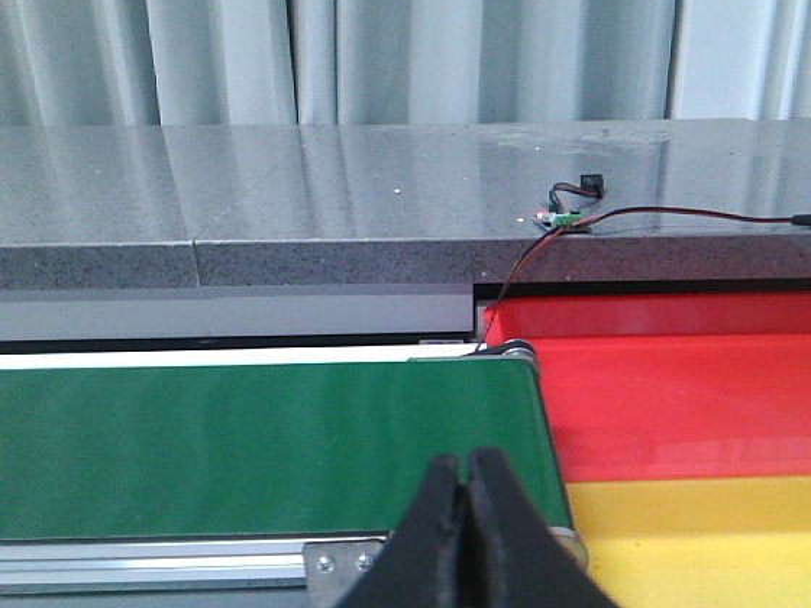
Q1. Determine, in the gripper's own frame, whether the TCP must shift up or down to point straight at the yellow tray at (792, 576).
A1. Down

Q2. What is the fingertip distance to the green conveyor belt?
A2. Approx. 26.0 centimeters

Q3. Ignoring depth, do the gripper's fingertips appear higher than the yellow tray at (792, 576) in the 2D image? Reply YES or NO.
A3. YES

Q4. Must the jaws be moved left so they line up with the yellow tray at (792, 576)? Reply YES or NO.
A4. NO

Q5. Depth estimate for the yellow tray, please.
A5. Approx. 35.8 centimeters

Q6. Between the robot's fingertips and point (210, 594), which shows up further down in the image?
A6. Point (210, 594)

